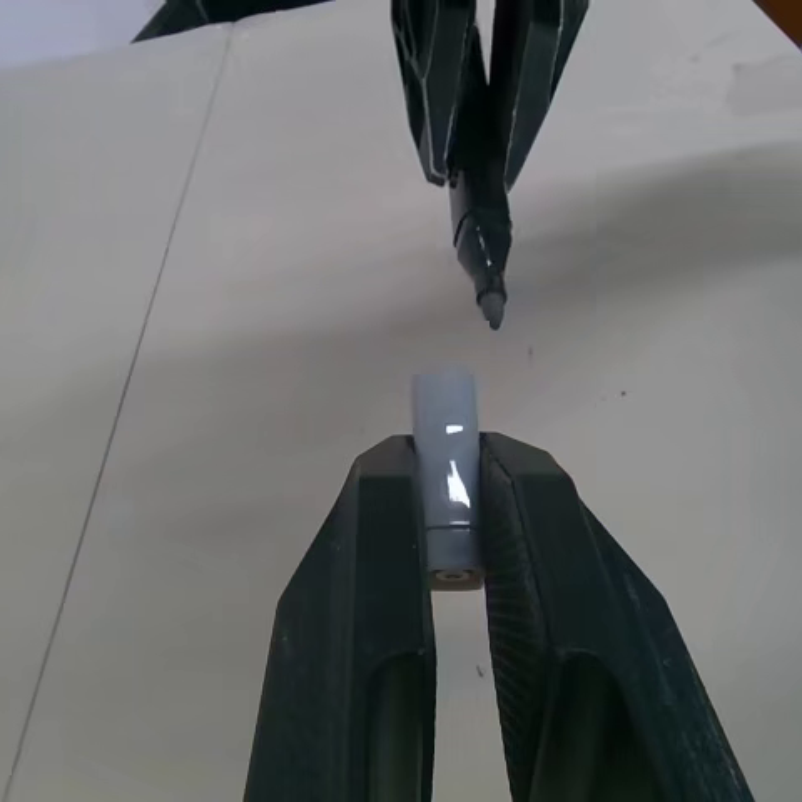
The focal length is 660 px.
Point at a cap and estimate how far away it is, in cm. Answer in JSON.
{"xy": [445, 461], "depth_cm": 9.2}
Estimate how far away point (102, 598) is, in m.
0.23
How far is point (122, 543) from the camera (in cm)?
24.2
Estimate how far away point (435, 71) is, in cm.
11.8
